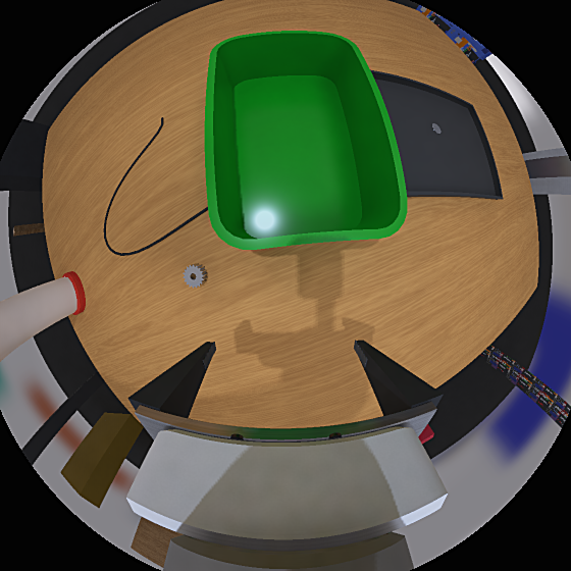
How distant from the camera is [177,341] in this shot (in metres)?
0.255

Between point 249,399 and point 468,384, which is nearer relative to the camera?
point 249,399

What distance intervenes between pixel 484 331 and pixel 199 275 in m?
0.587

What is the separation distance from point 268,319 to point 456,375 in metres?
2.059

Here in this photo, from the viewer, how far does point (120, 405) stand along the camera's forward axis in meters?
1.230

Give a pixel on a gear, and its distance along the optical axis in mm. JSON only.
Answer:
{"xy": [199, 272], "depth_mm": 215}

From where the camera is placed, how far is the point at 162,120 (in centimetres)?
16.9

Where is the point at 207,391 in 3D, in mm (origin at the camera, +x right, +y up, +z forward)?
(-134, -181, 280)

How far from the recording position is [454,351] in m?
0.277

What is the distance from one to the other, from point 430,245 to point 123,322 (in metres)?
0.508

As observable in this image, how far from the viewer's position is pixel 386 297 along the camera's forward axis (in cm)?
24.3

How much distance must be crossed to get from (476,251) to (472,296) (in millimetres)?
86

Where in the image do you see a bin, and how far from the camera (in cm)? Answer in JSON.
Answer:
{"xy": [298, 143], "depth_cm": 19.1}

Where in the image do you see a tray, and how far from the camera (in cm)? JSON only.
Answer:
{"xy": [433, 149], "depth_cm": 18.4}

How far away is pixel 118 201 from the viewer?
0.200 meters

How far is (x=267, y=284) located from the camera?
236 millimetres

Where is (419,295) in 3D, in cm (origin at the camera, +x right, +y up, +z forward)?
(20.2, -1.5, 24.4)

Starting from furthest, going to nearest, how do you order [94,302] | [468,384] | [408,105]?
[468,384] → [94,302] → [408,105]

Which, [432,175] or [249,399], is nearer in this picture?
[432,175]

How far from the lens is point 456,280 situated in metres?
0.240
